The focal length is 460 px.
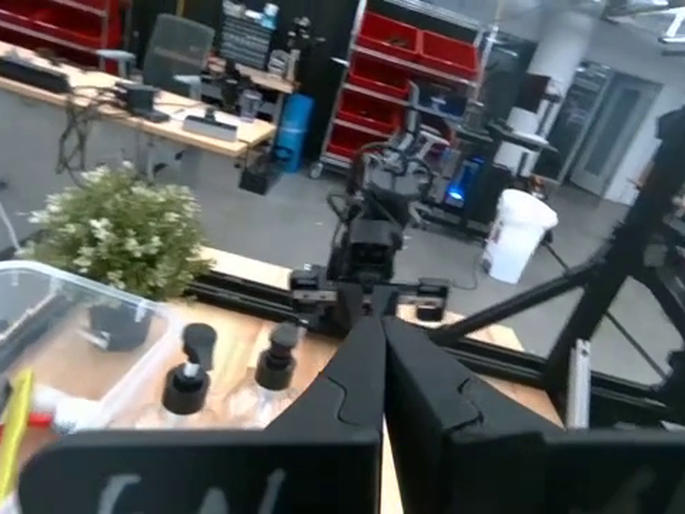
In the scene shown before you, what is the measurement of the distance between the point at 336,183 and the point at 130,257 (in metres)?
4.277

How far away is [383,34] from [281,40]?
103.8 centimetres

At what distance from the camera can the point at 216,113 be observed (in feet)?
7.488

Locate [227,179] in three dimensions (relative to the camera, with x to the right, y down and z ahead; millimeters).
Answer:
(-971, -656, 3910)

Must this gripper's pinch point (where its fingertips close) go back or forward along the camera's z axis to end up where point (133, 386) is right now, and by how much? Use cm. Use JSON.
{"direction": "forward", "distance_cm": 22.6}

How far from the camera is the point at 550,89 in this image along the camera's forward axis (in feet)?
13.024

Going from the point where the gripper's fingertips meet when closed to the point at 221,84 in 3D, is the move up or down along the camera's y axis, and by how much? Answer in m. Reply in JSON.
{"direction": "up", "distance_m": 0.876}

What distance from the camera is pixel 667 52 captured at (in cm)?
474.9

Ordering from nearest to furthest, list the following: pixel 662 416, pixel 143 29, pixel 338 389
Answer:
pixel 338 389 → pixel 662 416 → pixel 143 29

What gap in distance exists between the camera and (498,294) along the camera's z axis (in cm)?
347.3

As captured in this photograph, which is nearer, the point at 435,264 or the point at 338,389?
the point at 338,389

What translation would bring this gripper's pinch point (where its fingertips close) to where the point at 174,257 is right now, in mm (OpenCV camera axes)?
(-193, -19, 396)

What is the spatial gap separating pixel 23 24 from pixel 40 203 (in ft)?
10.075

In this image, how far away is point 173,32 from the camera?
3488 millimetres

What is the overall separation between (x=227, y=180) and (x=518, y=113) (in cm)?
262.2

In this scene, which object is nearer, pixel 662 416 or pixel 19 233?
pixel 662 416

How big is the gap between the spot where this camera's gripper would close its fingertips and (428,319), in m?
0.452

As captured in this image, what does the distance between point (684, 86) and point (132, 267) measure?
606.4 cm

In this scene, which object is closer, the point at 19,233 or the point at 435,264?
the point at 19,233

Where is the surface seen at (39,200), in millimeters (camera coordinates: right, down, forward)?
(-1760, -327, 2660)

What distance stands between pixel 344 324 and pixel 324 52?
14.602ft

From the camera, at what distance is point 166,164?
140.94 inches

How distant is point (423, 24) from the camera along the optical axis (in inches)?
182.82

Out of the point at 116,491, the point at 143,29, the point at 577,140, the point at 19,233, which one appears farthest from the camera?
the point at 577,140

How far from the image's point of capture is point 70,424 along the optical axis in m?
0.422

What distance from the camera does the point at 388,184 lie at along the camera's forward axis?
21.37 inches

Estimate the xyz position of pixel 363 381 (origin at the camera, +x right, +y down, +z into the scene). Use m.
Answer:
(0.003, 0.020, 0.072)
